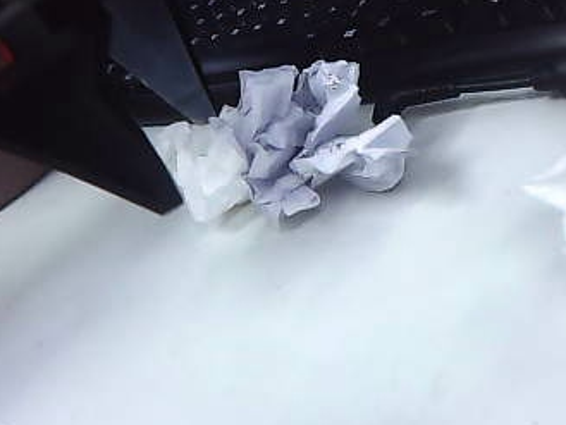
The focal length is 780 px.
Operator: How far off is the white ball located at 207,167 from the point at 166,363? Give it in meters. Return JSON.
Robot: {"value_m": 0.079}
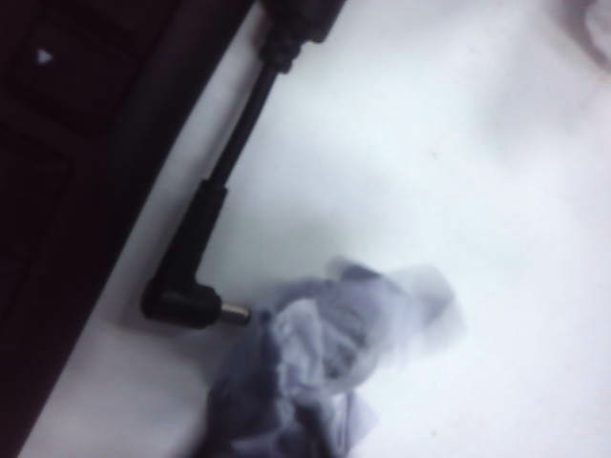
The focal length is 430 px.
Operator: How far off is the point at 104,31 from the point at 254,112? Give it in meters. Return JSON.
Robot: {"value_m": 0.034}
